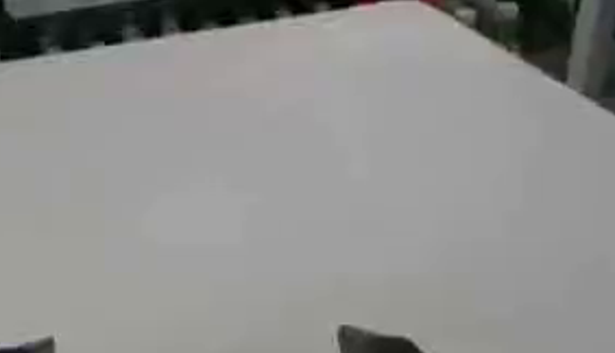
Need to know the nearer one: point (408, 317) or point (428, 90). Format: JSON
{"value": "point (408, 317)"}

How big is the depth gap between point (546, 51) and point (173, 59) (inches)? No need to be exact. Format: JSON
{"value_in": 30}

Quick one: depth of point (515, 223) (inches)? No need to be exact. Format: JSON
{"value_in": 16}

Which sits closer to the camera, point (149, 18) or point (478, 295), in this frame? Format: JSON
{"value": "point (478, 295)"}

